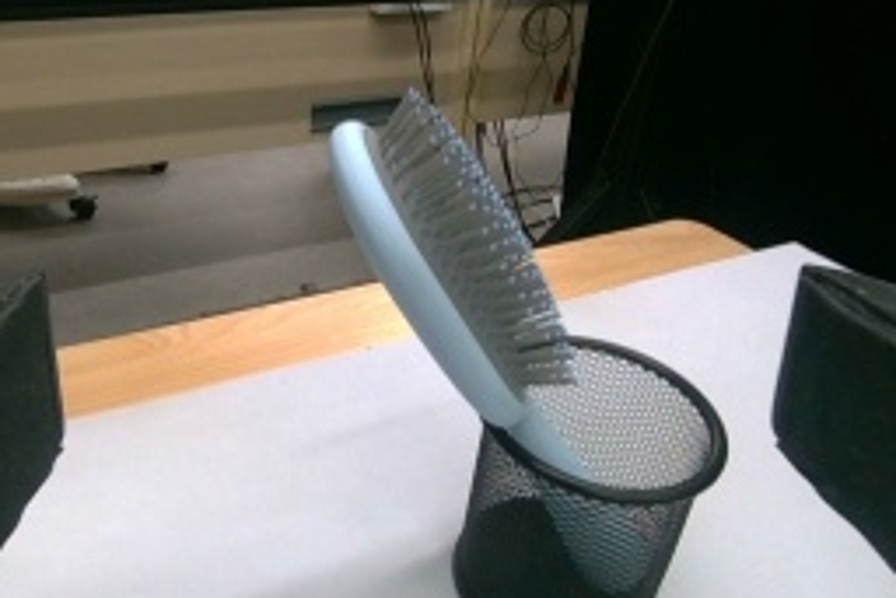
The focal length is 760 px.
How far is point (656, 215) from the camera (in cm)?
154.7
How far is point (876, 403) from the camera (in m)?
0.078
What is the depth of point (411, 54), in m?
1.590
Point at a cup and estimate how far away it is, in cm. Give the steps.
Location: (565, 547)
Edges: (477, 456), (673, 547)
Apparent size = sqrt((673 - 477)**2 + (547 - 456)**2) = 216 px
True size ~ 7.5 cm
Distance from the camera = focal length * true size / apparent size = 760 * 7.5 / 216 = 26.4 cm
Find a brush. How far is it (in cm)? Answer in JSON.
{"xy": [446, 246], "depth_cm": 22.1}
